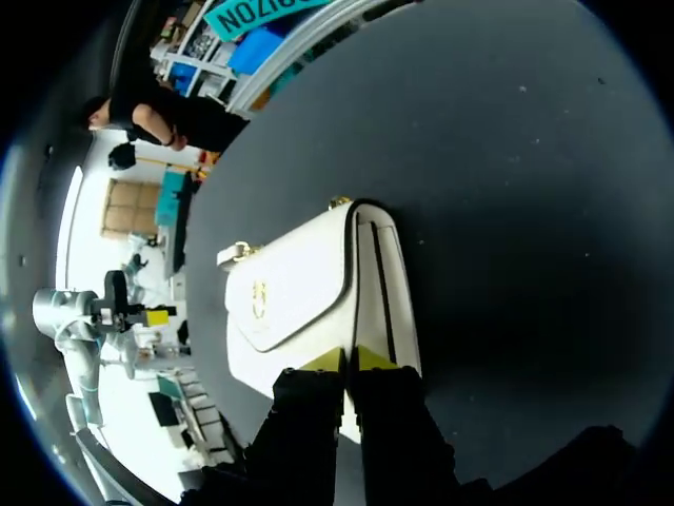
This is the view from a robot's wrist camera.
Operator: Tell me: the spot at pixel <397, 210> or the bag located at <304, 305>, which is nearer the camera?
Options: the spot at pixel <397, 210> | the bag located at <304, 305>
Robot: the bag located at <304, 305>
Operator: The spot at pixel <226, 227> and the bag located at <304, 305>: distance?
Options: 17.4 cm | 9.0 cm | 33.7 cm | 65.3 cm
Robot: 33.7 cm
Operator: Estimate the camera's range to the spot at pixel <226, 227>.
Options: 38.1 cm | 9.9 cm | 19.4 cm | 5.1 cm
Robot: 38.1 cm
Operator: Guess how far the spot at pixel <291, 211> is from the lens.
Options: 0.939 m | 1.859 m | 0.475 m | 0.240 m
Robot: 0.240 m
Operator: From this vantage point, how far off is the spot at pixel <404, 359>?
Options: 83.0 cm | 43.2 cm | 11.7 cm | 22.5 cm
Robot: 11.7 cm
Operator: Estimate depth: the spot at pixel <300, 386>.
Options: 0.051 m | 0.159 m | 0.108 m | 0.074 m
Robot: 0.074 m
